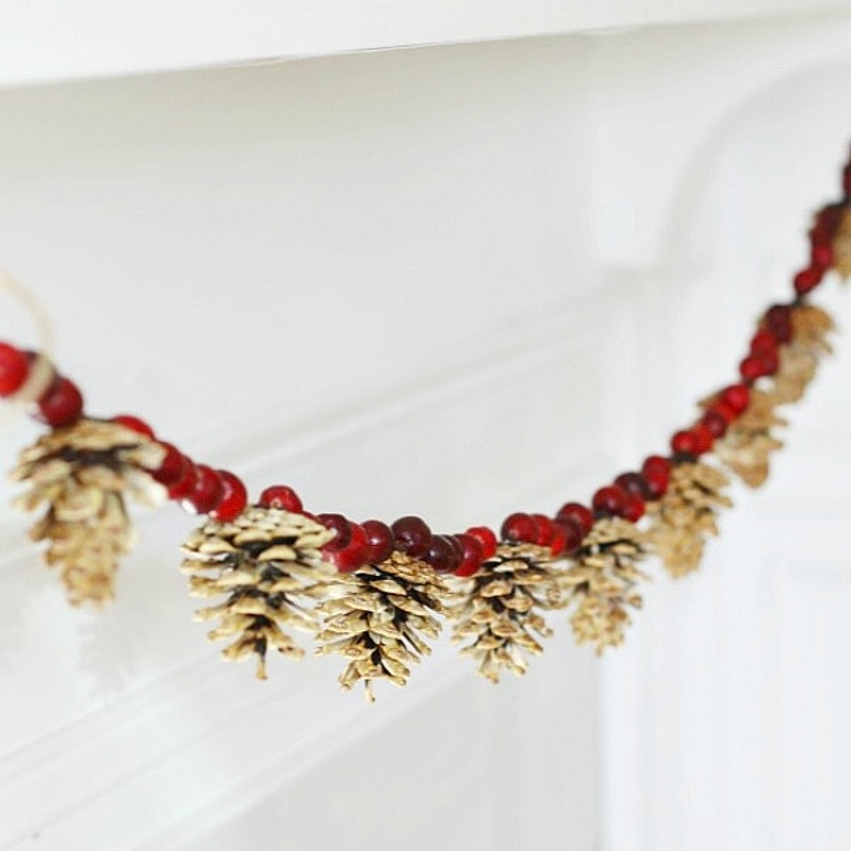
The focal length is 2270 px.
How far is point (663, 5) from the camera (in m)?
0.86
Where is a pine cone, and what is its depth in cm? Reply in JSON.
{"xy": [87, 500], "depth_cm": 66.8}
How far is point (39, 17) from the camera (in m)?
0.61
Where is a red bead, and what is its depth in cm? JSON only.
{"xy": [231, 498], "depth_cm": 73.8}
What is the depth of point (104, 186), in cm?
86.3
